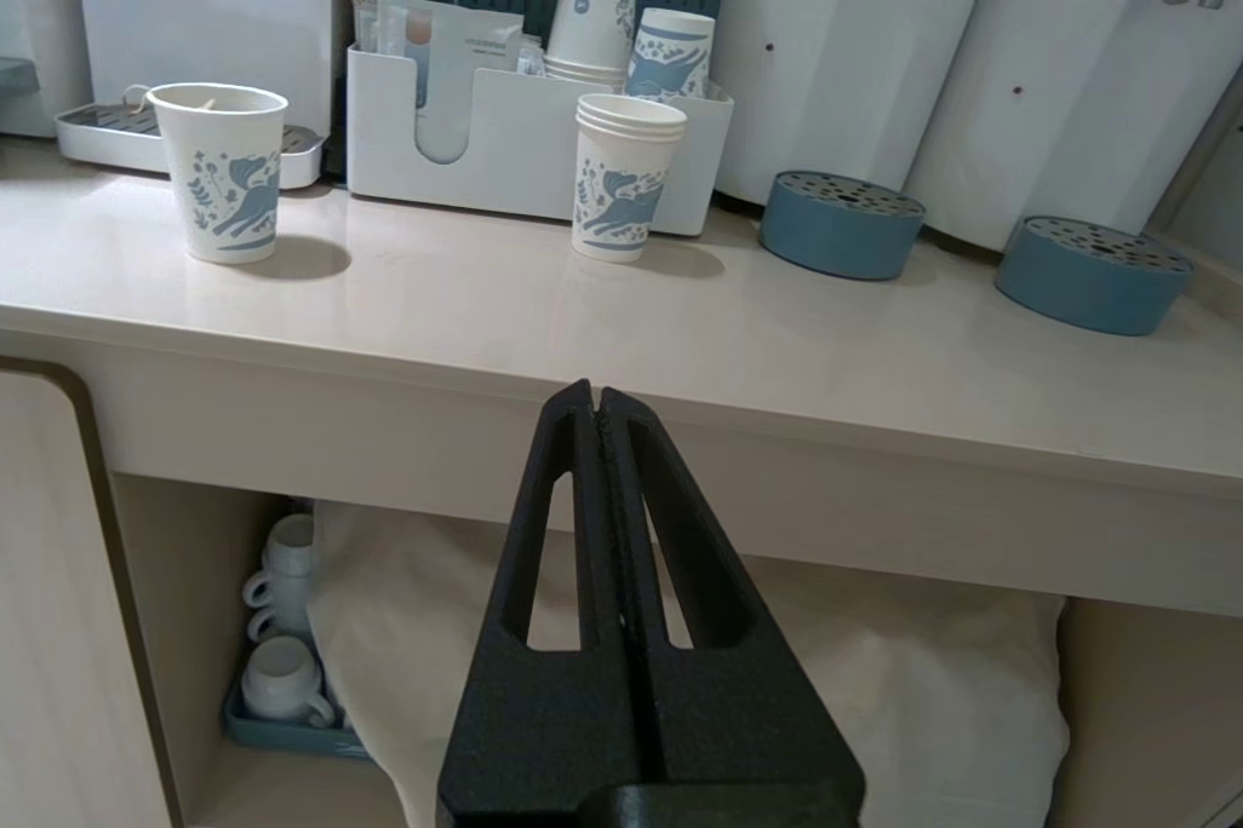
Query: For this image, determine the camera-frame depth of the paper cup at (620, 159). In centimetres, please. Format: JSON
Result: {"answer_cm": 52.3}
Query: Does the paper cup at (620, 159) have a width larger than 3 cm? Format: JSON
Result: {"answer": true}
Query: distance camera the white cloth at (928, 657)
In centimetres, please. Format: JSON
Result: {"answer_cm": 69.2}
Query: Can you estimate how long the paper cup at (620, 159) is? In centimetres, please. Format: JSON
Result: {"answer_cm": 11.2}
